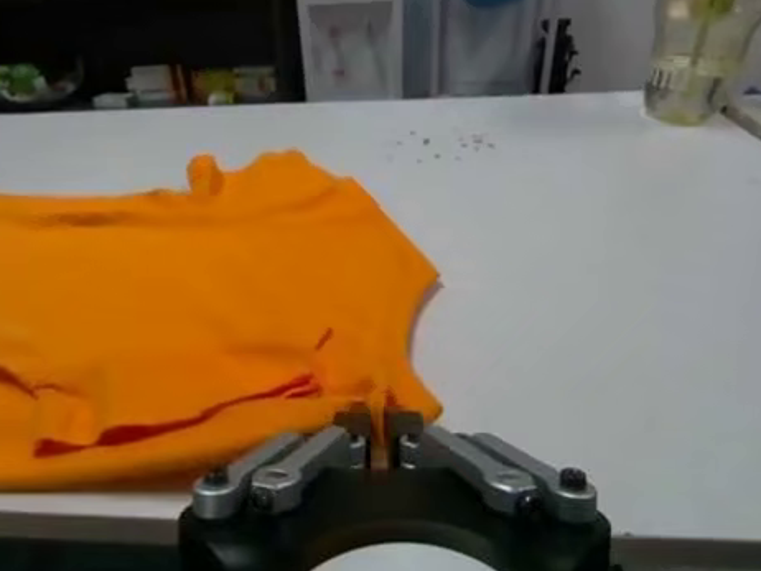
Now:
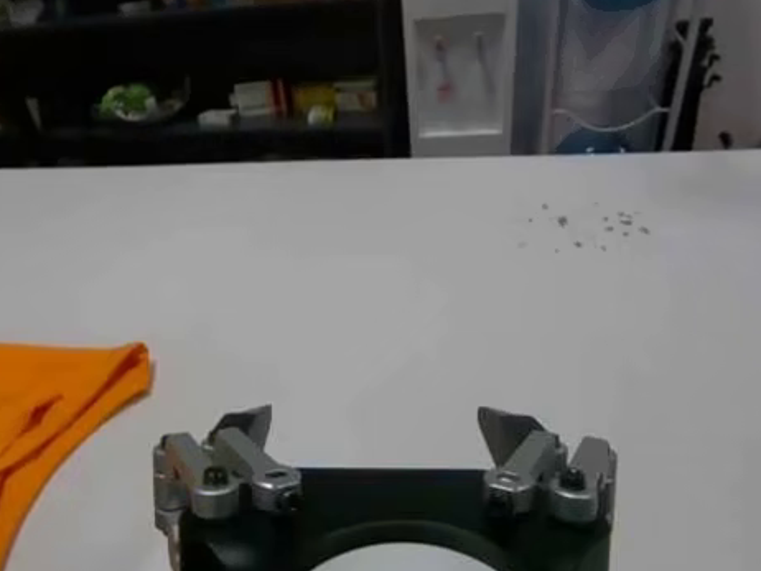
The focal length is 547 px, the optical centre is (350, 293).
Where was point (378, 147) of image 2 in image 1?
hidden
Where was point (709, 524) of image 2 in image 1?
[518, 316]
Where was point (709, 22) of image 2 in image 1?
[566, 22]
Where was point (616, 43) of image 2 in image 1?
[493, 38]
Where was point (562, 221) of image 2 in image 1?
[426, 141]
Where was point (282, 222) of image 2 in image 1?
[177, 151]
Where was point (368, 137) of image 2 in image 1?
hidden
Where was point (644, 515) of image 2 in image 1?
[472, 316]
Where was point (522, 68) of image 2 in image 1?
[411, 58]
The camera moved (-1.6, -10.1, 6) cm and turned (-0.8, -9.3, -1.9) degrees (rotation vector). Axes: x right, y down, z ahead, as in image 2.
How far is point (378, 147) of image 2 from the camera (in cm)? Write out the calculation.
In image 1: hidden, so can't triangulate
Depth ≈ 195.3 cm
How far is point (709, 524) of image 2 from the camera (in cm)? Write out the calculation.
In image 1: (518, 316)
Lens distortion: small
Corrected for the turn = (518, 316) rotated by (0.8, 9.3, 1.9) degrees = (620, 317)
Shift in y = 317 − 524 = -207 px
Pixels from centre = 317 − 293 = 24 px
Depth = (focal length × move down − pixels from centre × move ahead) / shift = (547 × (-10.1) − 24 × 6) / (-207) = (-5524.7 − 144) / (-207) = -5668.7 / (-207) = 27.4 cm
